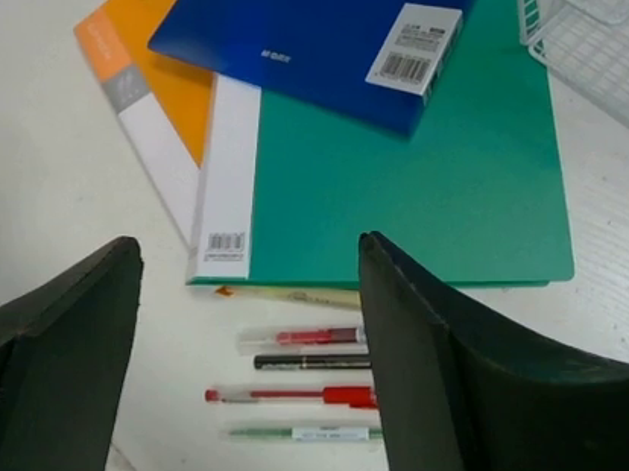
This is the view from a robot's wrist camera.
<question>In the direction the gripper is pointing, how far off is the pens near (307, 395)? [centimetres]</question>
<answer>Approximately 5.1 cm</answer>
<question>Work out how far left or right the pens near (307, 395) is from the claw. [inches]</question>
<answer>Right 1.1 in</answer>
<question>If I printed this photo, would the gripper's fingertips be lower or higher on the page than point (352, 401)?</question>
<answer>Higher</answer>
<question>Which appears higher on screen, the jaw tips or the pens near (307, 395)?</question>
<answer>The jaw tips</answer>
